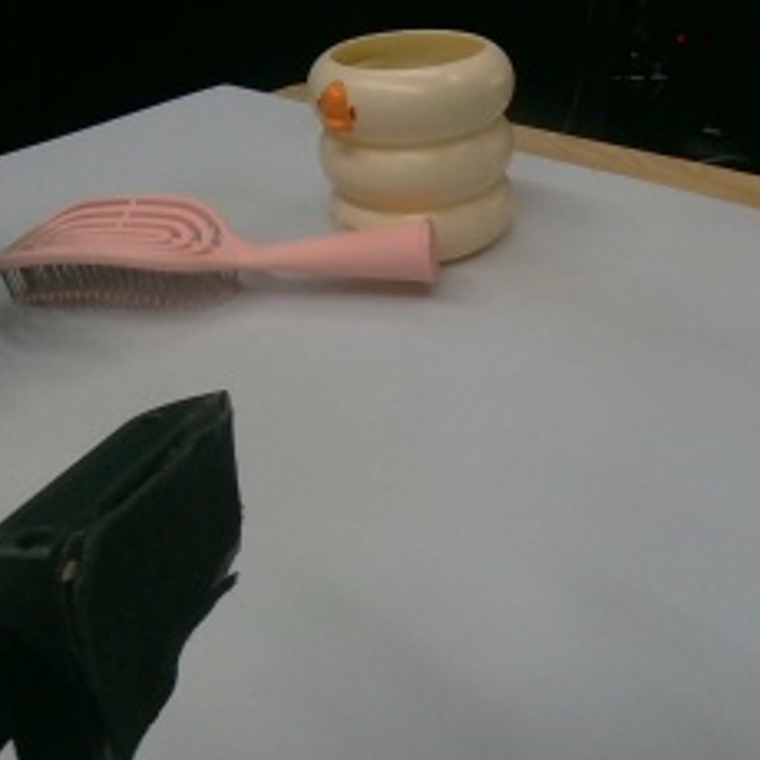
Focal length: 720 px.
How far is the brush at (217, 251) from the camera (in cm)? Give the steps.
Real size ≈ 20.7 cm
Edge pixels: (8, 251), (434, 251)
Apparent size = 434 - 8 = 426 px
Depth = focal length × real size / apparent size = 720 × 20.7 / 426 = 35.0 cm
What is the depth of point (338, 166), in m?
0.355
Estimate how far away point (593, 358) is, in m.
0.310
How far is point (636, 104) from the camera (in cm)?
177.2
